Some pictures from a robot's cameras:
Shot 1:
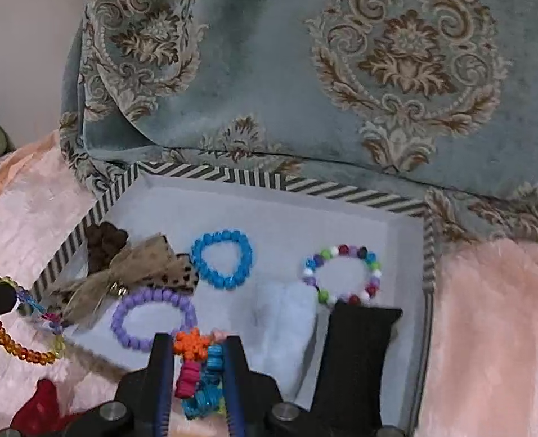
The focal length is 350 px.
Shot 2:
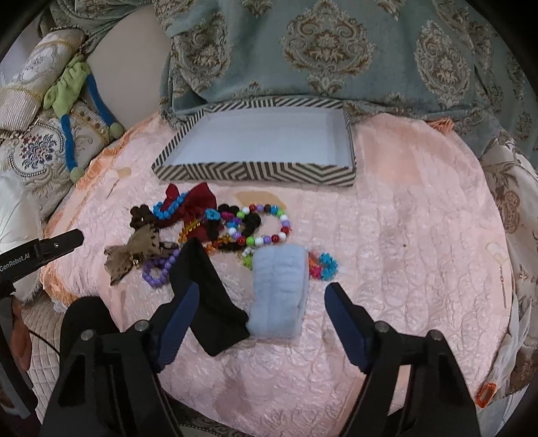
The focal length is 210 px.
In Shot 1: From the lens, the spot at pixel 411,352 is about 0.232 meters away.
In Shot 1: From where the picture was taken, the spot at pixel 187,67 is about 0.365 meters away.
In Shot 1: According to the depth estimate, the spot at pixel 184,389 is 0.105 meters from the camera.
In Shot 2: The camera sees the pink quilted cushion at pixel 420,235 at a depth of 0.190 meters.
